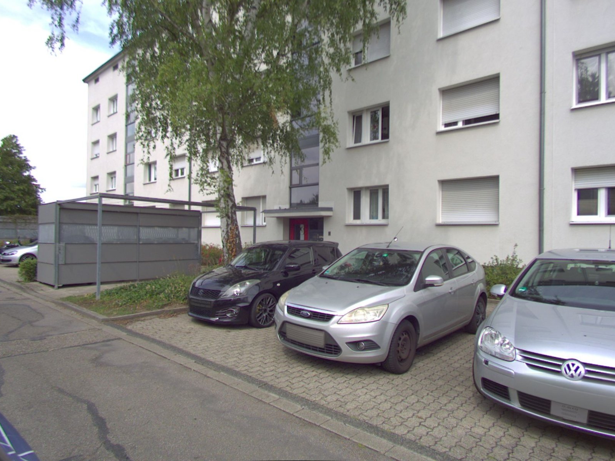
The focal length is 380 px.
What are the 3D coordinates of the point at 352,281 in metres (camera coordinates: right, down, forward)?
(0.60, 0.66, 5.14)

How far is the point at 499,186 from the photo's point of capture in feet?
35.6

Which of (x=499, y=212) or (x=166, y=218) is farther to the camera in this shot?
(x=166, y=218)

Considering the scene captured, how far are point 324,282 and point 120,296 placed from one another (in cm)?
532

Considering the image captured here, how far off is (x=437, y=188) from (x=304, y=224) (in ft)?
19.0

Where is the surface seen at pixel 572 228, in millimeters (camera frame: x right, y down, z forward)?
(6453, -54, 9475)

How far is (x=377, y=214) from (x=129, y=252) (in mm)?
8290

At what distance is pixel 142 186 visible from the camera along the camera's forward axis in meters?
24.7

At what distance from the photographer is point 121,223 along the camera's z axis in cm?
1140

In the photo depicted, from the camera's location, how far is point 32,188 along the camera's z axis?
2609cm

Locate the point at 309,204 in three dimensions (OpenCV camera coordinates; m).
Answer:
(0.07, -1.14, 17.50)

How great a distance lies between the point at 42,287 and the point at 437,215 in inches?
456

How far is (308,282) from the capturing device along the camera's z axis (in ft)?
17.5

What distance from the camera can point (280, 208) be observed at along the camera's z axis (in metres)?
16.1

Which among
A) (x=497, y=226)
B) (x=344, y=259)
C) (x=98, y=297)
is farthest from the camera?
(x=497, y=226)

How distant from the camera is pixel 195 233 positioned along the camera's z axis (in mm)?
13235

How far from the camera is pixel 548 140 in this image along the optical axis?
986 centimetres

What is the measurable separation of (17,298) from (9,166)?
21.9m

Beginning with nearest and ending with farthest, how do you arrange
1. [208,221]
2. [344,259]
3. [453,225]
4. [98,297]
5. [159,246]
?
[344,259], [98,297], [453,225], [159,246], [208,221]

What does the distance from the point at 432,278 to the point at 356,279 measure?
3.11 ft

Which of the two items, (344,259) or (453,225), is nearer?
(344,259)

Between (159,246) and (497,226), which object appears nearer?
(497,226)

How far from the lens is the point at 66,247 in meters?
10.3
